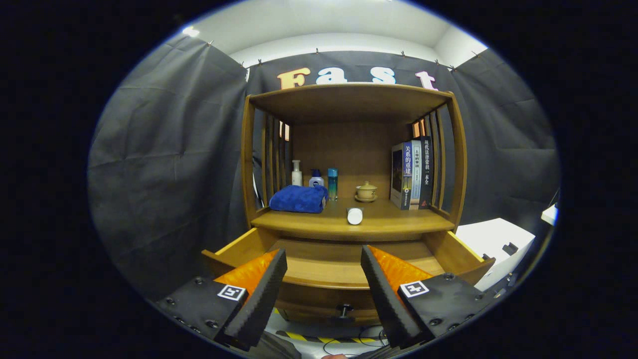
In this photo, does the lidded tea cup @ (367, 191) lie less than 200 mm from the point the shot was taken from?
No.
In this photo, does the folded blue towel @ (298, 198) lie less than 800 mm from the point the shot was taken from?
Yes.
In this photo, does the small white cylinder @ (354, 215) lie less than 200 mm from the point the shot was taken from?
No.
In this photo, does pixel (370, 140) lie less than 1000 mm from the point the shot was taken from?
Yes.
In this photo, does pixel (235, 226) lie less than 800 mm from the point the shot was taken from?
No.
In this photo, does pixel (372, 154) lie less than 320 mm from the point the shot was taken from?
No.
